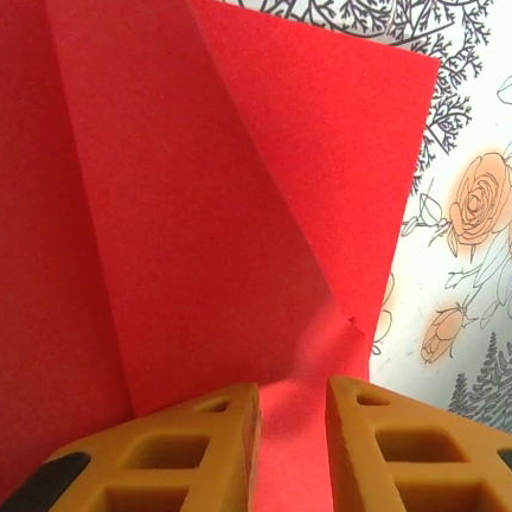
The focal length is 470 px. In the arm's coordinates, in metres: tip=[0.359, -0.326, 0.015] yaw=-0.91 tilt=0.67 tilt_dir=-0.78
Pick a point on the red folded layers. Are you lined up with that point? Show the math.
Red folded layers: pixel (145, 180)
Spot straight below the gripper: (287, 398)
Error right in the image ≈ -0.023 m
Error up in the image ≈ 0.049 m
Image right, in the arm's axes = (cos(yaw), sin(yaw)) = (cos(-0.91), sin(-0.91)) = (0.614, -0.790)
Image up, in the arm's axes = (-sin(yaw), cos(yaw)) = (0.790, 0.614)
Move = error right * image right + error up * image up = -0.023 * (0.614, -0.790) + 0.049 * (0.790, 0.614) = (0.025, 0.048) m
New position = tip + move = (0.359, -0.326) + (0.025, 0.048) = (0.384, -0.278) m
Distance to move = sqrt(0.025^2 + 0.048^2) = 0.054 m
Lined up (within 0.02 m)? 0.054 >= 0.02, so no
